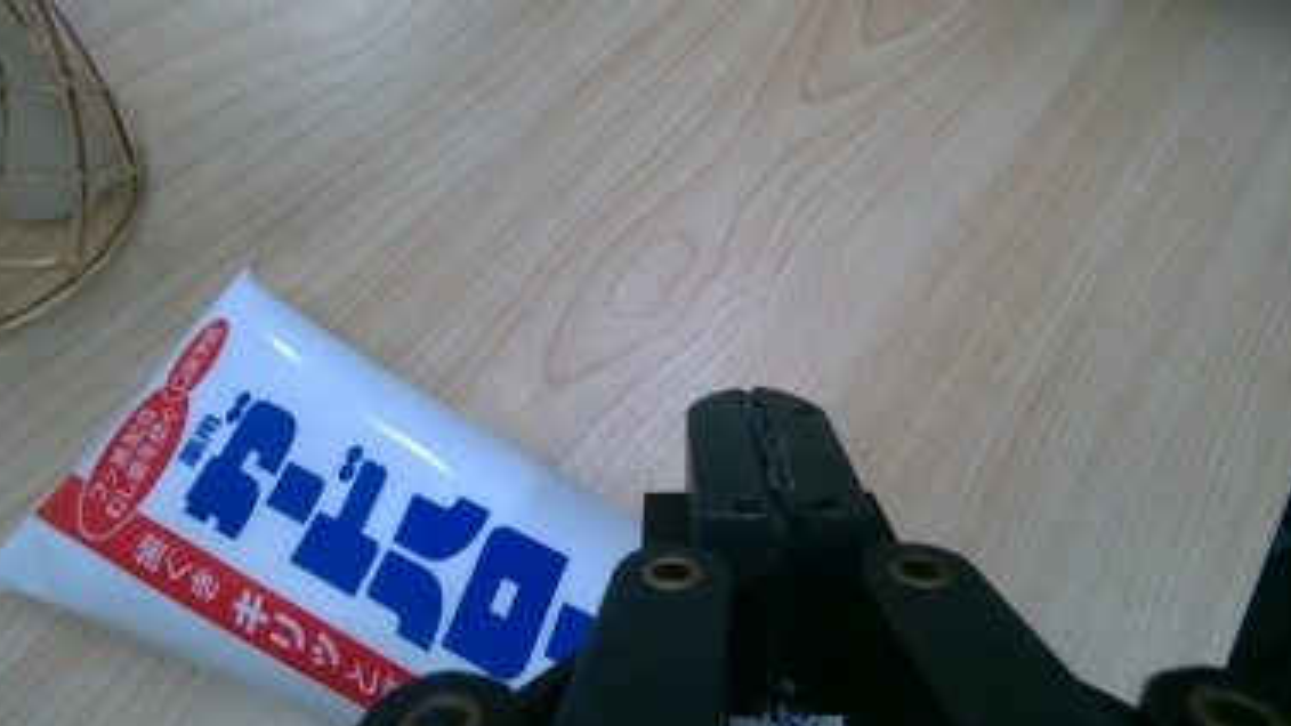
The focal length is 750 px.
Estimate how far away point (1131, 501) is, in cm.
14.7
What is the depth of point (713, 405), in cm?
11.1
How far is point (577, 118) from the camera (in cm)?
17.2
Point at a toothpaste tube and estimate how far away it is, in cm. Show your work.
Position in the image: (296, 525)
Edges: (240, 675), (418, 395)
Span in the image = √((418 − 240)² + (675 − 395)²) = 332 px
Real span ≈ 4.7 cm
Distance = focal length × real span ÷ span in the image = 750 × 4.7 ÷ 332 = 10.6 cm
